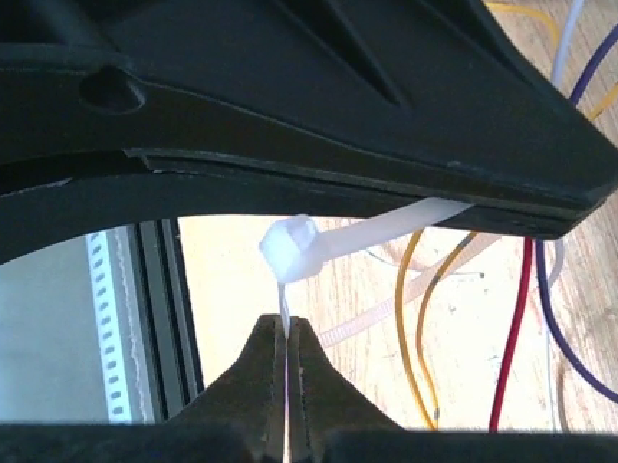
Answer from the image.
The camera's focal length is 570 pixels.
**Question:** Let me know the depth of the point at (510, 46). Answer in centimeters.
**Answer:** Around 10.0 centimeters.

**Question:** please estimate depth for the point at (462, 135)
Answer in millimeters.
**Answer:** It's 93 millimeters away.

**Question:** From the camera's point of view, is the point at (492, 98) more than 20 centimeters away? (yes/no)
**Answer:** no

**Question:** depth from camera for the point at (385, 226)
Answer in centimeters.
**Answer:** Maybe 10.0 centimeters.

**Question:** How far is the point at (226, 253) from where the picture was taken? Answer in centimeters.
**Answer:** About 30.6 centimeters from the camera.

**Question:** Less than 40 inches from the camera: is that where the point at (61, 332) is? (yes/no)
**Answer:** yes

